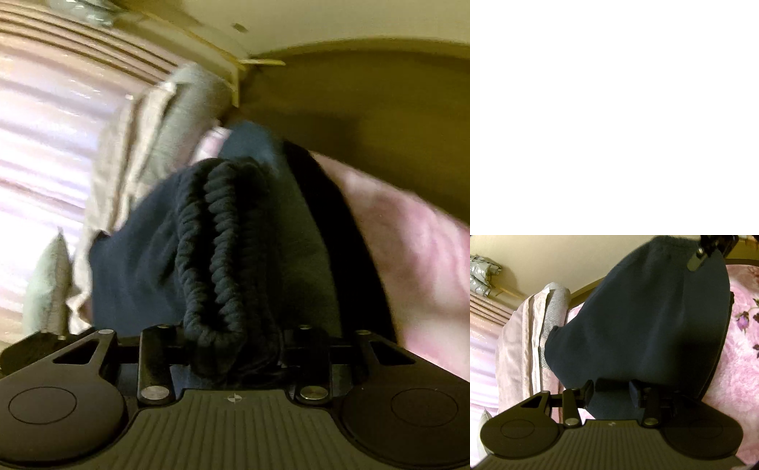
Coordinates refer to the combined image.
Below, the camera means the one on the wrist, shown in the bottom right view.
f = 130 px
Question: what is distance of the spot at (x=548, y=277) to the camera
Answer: 102.2 centimeters.

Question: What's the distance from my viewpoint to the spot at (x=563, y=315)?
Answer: 45.3 centimeters.

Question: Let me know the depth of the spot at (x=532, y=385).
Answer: 35.1 centimeters.

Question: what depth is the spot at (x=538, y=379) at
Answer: 35.1 centimeters.

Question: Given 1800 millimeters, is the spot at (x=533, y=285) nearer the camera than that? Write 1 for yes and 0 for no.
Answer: 1

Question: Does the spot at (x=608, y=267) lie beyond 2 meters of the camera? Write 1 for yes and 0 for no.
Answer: 0

